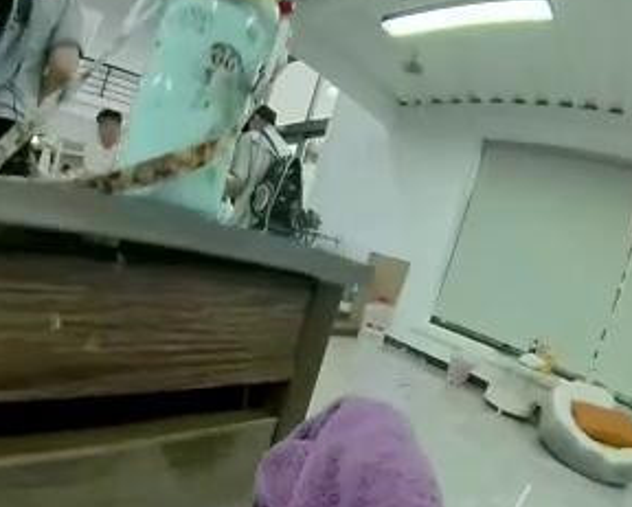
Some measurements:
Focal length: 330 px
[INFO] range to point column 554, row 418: 1.802 metres
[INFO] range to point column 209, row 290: 0.117 metres
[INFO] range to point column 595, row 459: 1.404 metres
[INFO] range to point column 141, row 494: 0.106 metres
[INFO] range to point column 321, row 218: 4.565 metres
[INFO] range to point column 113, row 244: 0.092 metres
